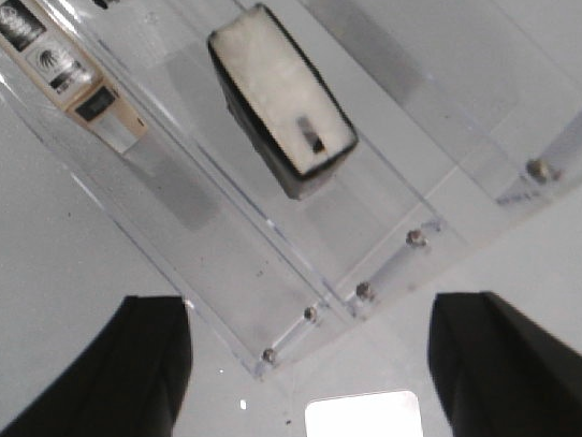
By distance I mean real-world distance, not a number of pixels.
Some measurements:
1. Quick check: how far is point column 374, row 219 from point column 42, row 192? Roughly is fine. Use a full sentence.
The direct distance between point column 374, row 219 and point column 42, row 192 works out to 19 centimetres.
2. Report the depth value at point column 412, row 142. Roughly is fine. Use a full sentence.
Point column 412, row 142 has a depth from the camera of 32 centimetres.
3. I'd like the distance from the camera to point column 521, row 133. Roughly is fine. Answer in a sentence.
The distance between the camera and point column 521, row 133 comes out to 32 centimetres.
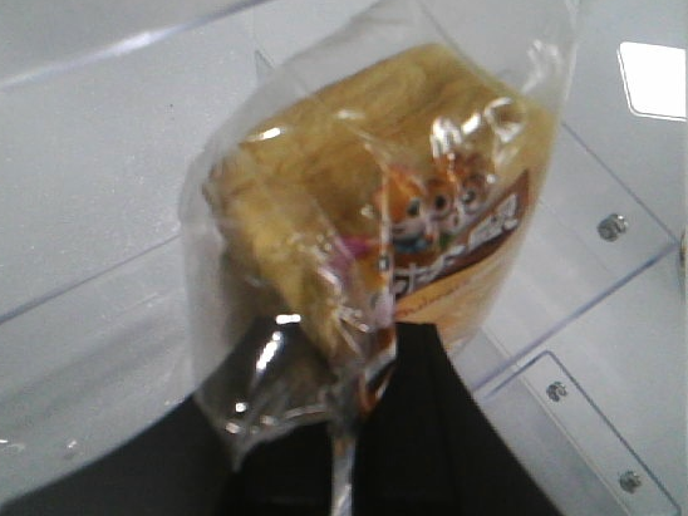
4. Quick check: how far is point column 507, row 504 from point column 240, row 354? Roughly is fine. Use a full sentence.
The direct distance between point column 507, row 504 and point column 240, row 354 works out to 4 centimetres.
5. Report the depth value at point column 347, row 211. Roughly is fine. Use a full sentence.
Point column 347, row 211 has a depth from the camera of 11 centimetres.
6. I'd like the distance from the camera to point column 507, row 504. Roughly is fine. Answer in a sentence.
The distance between the camera and point column 507, row 504 comes out to 7 centimetres.
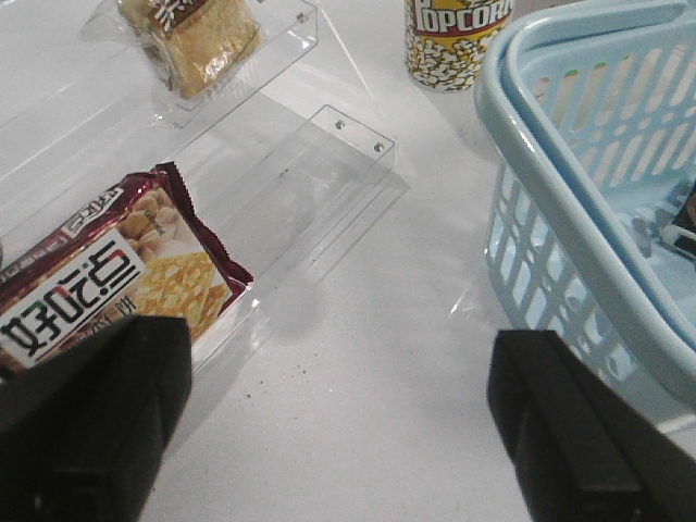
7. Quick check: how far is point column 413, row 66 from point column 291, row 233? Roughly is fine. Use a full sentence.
The direct distance between point column 413, row 66 and point column 291, row 233 works out to 21 centimetres.
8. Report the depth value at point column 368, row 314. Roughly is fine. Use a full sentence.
Point column 368, row 314 has a depth from the camera of 40 centimetres.
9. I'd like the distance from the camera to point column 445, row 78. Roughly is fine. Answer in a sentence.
The distance between the camera and point column 445, row 78 comes out to 51 centimetres.
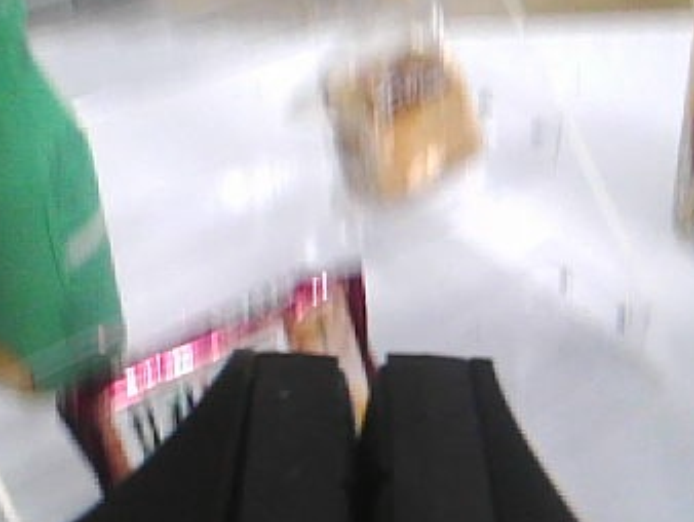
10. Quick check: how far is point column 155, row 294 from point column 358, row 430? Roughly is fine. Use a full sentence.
The direct distance between point column 155, row 294 and point column 358, row 430 works out to 54 centimetres.
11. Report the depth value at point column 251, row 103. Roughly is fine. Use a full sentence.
Point column 251, row 103 has a depth from the camera of 82 centimetres.
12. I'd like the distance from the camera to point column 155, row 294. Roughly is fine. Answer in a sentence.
The distance between the camera and point column 155, row 294 comes out to 63 centimetres.
